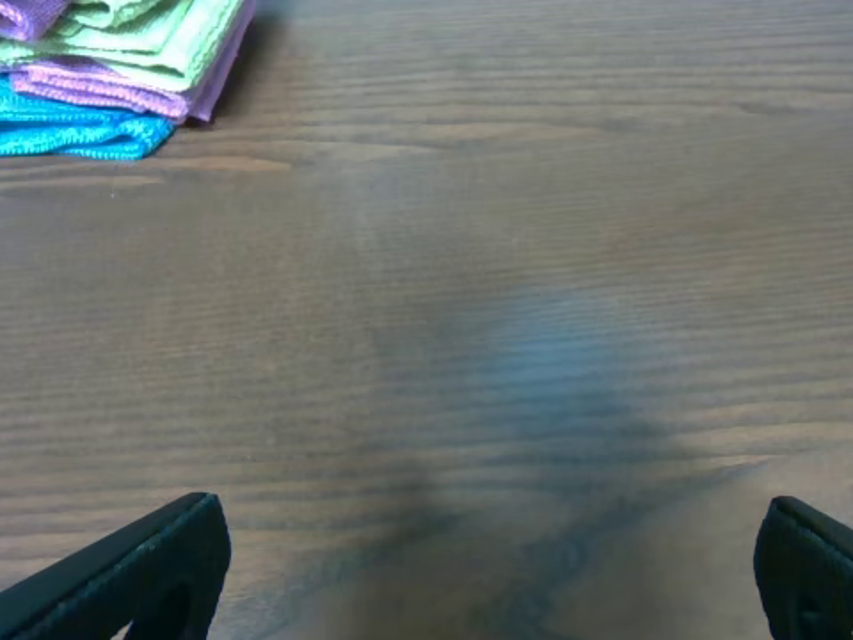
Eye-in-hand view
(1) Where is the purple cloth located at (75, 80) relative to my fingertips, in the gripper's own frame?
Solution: left: 0.192 meters, up: 0.056 meters and forward: 0.217 meters
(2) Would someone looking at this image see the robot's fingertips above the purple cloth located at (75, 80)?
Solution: no
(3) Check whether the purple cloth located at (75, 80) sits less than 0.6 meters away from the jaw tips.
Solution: yes
